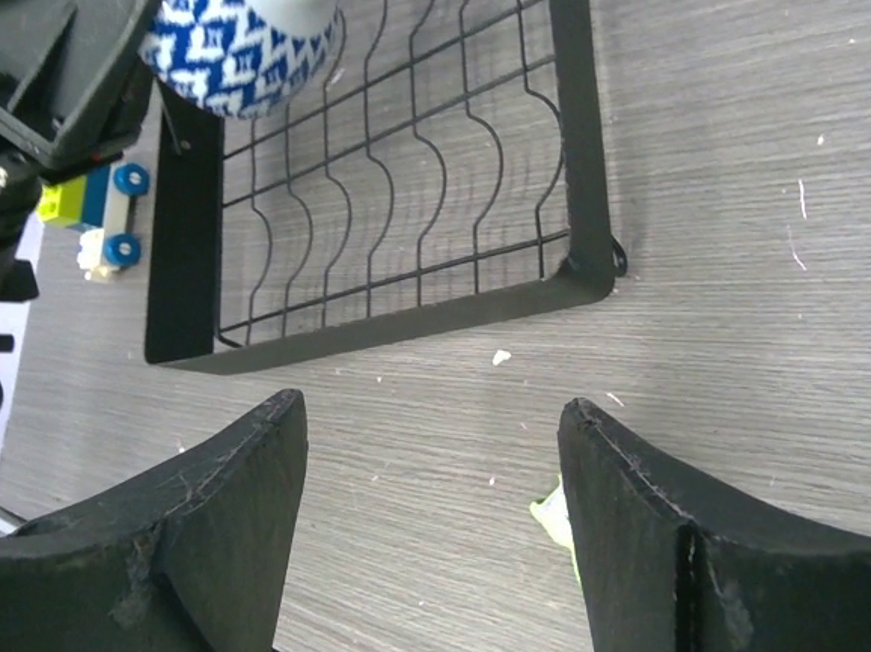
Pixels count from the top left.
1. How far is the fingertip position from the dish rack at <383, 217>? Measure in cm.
I estimate 27 cm.
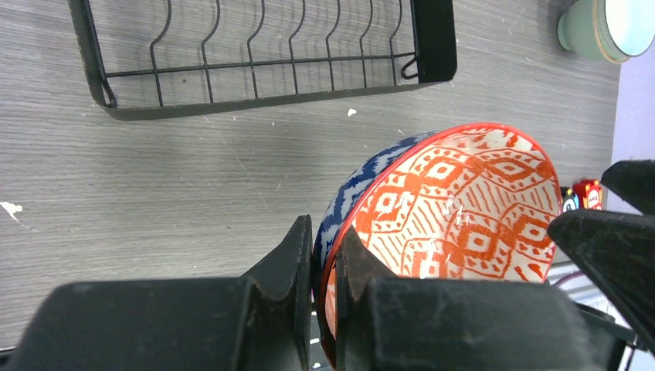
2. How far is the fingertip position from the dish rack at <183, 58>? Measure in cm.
I estimate 20 cm.
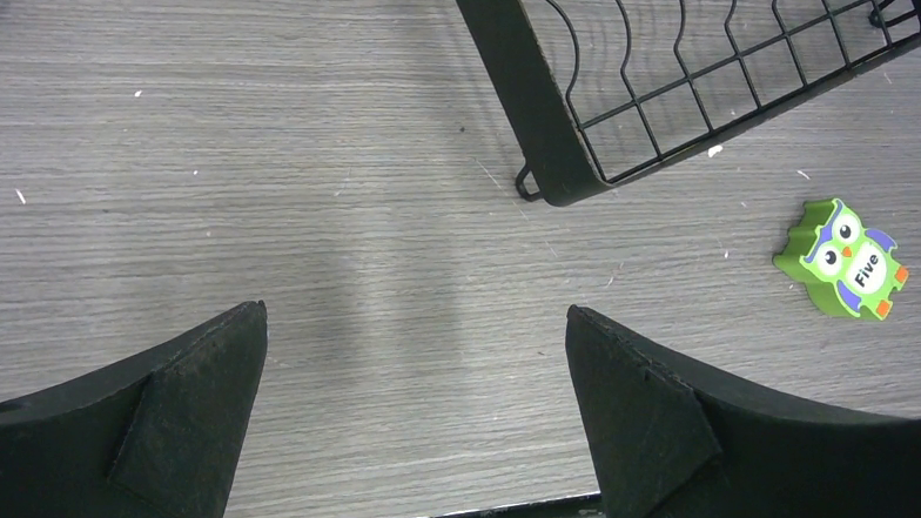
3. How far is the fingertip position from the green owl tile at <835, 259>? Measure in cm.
I estimate 28 cm.
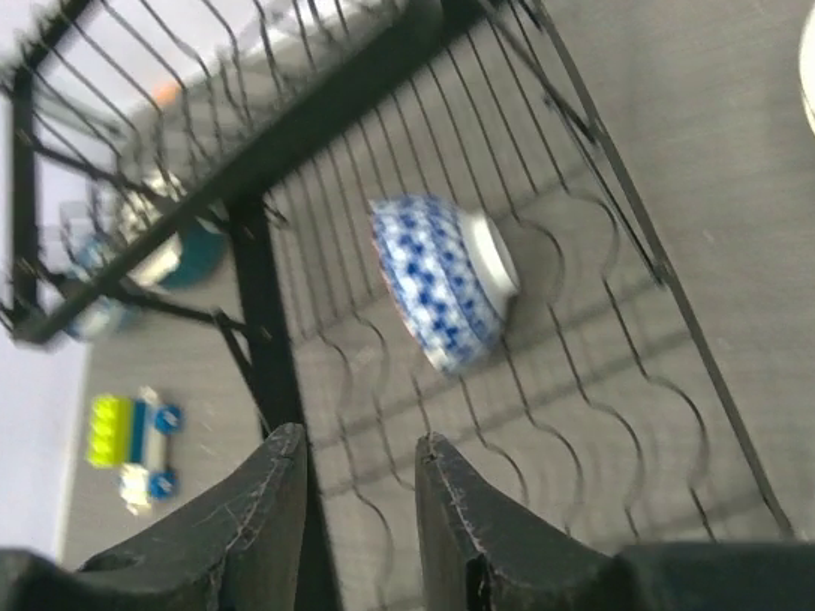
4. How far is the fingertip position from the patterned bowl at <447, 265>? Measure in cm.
I estimate 22 cm.
